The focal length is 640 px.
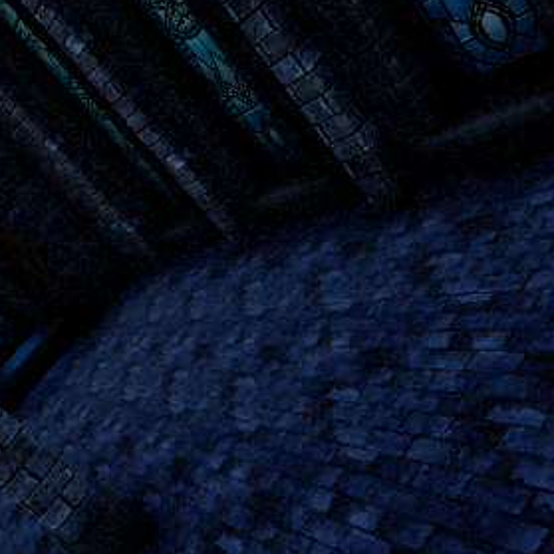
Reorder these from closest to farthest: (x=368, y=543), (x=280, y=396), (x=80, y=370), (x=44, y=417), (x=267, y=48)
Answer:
1. (x=368, y=543)
2. (x=280, y=396)
3. (x=267, y=48)
4. (x=44, y=417)
5. (x=80, y=370)

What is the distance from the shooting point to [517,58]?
6.07m

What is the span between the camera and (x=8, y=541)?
7.14 meters

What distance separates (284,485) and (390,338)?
59.3 inches

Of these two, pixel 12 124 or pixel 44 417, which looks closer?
pixel 44 417

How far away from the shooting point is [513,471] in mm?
3659

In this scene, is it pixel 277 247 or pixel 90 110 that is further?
pixel 90 110

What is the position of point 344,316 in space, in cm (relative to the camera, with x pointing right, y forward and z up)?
(59, 620, -41)

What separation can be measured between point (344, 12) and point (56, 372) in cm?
833

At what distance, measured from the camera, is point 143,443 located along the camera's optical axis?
269 inches

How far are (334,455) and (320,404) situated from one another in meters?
0.69

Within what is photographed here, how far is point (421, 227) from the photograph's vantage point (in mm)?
6617

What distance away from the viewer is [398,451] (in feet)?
14.1

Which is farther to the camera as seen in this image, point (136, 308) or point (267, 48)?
point (136, 308)

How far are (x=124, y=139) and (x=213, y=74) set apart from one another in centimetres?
294

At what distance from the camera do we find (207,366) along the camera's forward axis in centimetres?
734

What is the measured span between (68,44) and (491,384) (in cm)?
695

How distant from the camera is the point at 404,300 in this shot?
18.9 feet

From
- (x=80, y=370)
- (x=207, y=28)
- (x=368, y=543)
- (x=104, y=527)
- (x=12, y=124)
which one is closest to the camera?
(x=368, y=543)

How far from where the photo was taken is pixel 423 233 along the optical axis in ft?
21.3

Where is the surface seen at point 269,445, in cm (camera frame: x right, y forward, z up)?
(-6, 528, -142)

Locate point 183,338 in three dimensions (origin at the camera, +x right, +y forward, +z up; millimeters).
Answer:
(-1268, 8557, -845)

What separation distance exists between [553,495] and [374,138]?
4.37 m
